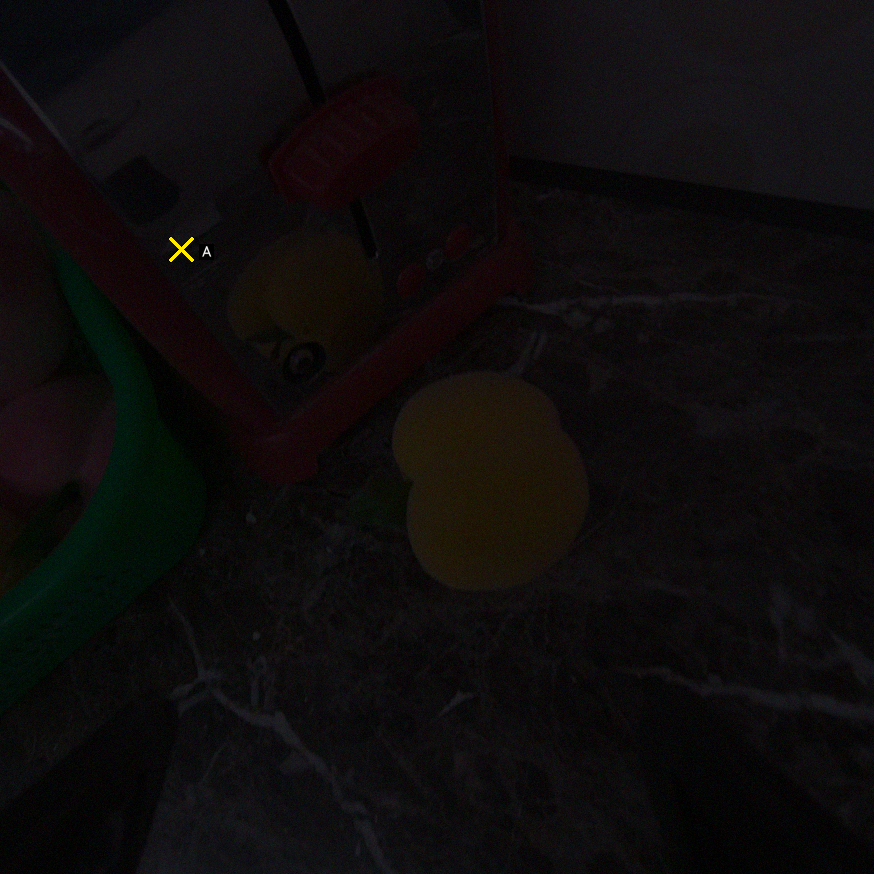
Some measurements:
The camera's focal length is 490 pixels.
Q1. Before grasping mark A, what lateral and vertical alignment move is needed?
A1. 7.0 cm left, 6.8 cm up

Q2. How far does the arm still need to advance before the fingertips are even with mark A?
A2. ~9.1 cm

